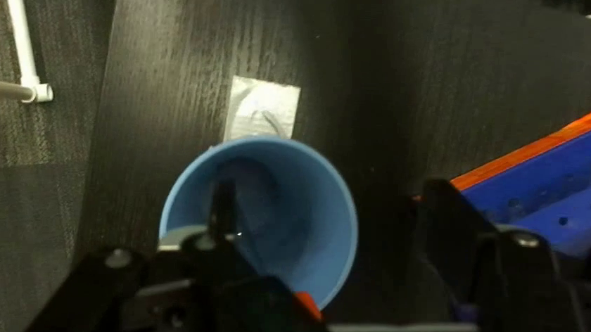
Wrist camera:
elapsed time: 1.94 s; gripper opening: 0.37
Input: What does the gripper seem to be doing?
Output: Gripping or reaching for a blue cup
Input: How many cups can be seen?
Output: There is one cup in view.
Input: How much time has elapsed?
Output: The elapsed time is 1.94 s.
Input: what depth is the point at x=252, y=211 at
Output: 33.7 cm
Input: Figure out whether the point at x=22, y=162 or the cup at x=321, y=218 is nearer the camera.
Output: the cup at x=321, y=218
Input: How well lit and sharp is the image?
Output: Dim and slightly blurry
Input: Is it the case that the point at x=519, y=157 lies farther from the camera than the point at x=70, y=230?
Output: no
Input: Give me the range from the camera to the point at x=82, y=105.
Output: 126.0 cm
